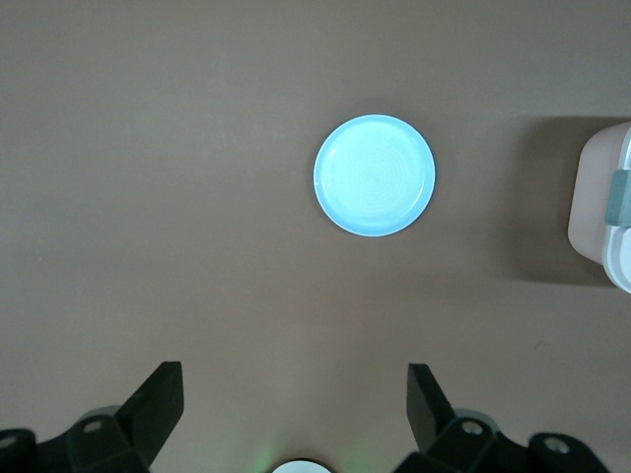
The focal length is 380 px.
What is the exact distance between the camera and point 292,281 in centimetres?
65.3

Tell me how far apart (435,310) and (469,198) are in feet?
0.64

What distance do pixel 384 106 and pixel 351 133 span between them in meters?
0.07

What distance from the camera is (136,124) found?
626mm

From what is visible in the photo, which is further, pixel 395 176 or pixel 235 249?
pixel 235 249

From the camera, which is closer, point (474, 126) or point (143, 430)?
point (143, 430)

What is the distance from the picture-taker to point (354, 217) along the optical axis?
61.8cm

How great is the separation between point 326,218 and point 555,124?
0.38 m

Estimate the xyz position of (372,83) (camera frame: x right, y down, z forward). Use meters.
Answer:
(0.082, -0.242, 0.584)

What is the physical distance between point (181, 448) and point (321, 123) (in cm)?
66.1

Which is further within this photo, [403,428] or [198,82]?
[403,428]

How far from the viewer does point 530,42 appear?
55.6 centimetres

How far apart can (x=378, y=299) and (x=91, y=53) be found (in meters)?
0.62

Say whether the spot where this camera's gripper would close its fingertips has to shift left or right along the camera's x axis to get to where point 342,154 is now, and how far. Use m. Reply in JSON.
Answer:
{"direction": "right", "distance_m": 0.048}

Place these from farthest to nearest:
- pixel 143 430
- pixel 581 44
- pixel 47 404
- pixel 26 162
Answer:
pixel 47 404
pixel 26 162
pixel 581 44
pixel 143 430

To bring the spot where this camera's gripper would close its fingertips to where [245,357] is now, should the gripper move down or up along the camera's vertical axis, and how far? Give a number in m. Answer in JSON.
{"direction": "down", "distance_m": 0.147}

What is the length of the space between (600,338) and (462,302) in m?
0.23

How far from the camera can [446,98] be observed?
1.900 feet

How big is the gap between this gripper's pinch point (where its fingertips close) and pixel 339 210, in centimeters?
46.8

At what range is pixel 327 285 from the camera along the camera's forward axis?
649 mm

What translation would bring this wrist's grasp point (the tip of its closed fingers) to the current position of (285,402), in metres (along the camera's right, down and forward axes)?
(-0.050, 0.234, 0.532)

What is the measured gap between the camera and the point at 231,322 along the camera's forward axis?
67.7 cm

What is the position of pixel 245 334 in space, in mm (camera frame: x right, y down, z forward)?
(-129, 167, 678)

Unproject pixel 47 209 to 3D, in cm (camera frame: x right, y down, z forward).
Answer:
(-47.7, -5.5, 66.7)

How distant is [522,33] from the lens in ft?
1.82

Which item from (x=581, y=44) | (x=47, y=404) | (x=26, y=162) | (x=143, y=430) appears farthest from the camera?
(x=47, y=404)

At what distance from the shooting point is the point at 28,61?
622 millimetres
